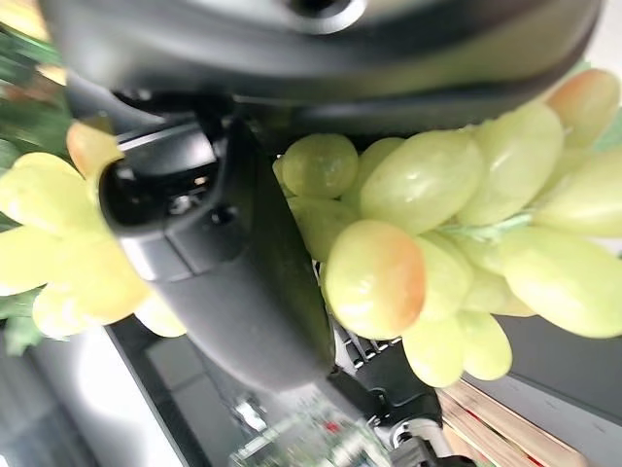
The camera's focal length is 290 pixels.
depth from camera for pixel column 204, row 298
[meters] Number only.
0.065

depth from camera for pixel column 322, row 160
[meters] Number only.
0.091

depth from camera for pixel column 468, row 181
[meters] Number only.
0.082

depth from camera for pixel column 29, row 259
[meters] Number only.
0.100

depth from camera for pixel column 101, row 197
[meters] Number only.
0.059

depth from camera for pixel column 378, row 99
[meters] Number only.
0.066

